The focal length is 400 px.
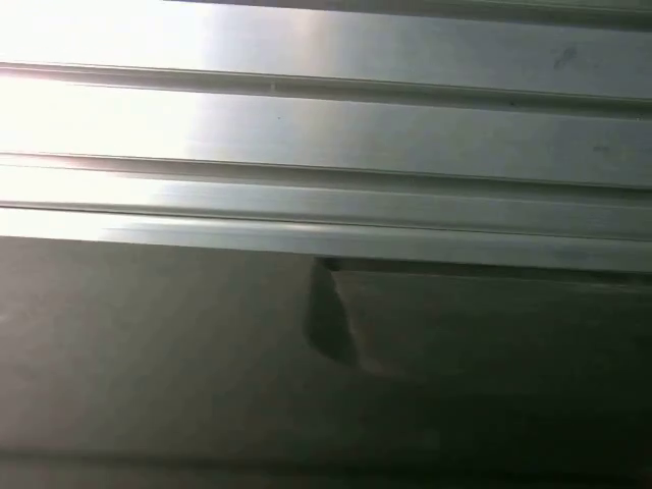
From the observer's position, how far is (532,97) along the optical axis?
0.19m

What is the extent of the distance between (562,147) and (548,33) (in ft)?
0.17

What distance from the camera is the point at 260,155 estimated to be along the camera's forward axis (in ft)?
0.61

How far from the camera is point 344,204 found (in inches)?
7.62

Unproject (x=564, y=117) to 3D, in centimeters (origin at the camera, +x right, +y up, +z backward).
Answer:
(11.2, 6.2, -18.7)

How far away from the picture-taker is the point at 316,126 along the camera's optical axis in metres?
0.19

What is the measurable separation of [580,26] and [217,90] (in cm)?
17.0

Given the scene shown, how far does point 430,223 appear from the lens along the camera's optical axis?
0.19 meters

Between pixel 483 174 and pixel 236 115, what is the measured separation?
4.65 inches

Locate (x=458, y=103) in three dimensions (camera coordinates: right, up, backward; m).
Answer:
(0.062, 0.068, -0.186)

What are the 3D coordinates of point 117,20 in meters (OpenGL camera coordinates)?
(-0.094, 0.103, -0.180)

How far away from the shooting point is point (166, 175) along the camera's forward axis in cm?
19.2

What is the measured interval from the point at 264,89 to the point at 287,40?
2.4 centimetres

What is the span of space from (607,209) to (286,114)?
0.528 ft

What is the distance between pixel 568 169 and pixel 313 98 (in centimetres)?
12.5

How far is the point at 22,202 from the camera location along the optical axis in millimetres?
191

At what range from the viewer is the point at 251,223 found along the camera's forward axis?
194 mm

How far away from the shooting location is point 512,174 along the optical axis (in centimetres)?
18.9
